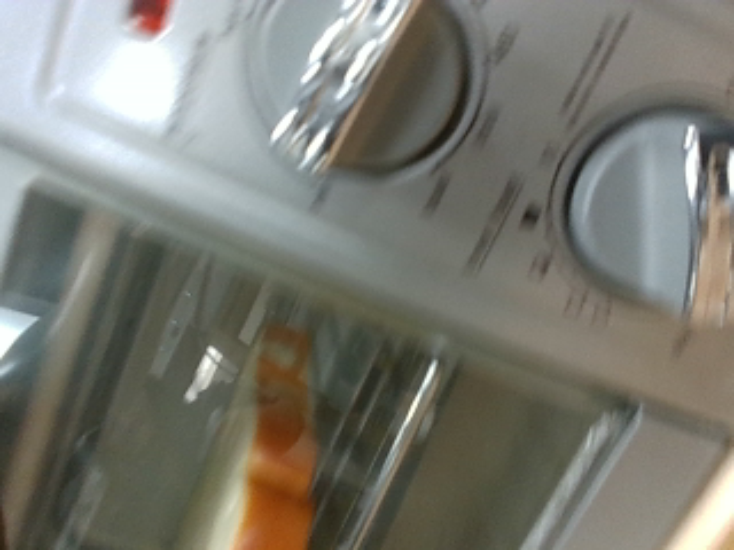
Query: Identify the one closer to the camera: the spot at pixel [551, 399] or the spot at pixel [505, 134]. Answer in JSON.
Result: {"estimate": "spot at pixel [505, 134]"}
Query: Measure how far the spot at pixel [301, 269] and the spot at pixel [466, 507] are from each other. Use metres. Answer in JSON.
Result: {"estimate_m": 0.078}
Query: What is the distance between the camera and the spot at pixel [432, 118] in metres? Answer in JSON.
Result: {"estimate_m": 0.124}
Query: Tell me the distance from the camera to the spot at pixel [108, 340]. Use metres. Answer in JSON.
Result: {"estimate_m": 0.175}
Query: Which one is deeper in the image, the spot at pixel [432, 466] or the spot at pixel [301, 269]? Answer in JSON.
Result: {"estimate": "spot at pixel [432, 466]"}
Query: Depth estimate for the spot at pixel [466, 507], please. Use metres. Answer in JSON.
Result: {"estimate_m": 0.173}
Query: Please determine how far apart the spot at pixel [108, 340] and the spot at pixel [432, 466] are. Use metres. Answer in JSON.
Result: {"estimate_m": 0.085}
